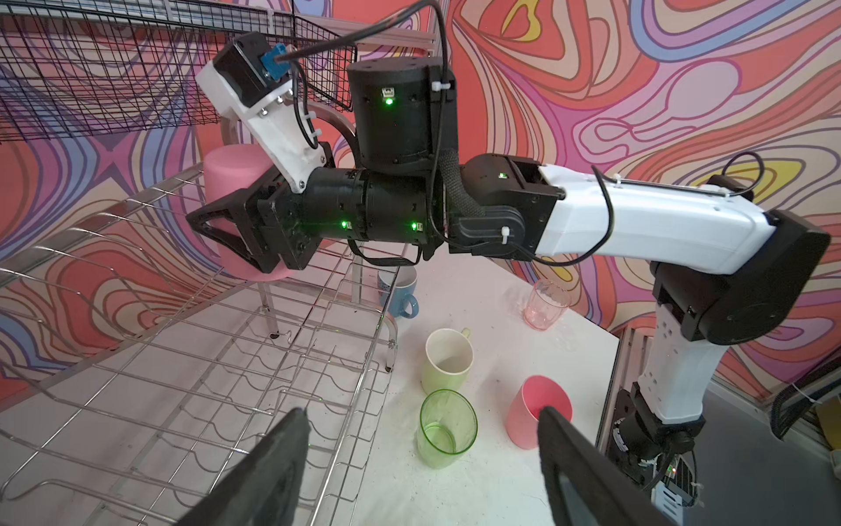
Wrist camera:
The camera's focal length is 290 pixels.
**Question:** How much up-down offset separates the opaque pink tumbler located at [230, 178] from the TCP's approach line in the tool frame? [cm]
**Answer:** up: 3.6

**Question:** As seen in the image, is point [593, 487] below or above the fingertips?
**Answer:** below

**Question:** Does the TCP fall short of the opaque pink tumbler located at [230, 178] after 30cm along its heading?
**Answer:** no

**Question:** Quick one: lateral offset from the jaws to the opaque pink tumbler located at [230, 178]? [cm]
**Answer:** left: 15.1

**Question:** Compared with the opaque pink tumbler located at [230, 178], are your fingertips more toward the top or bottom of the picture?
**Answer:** bottom

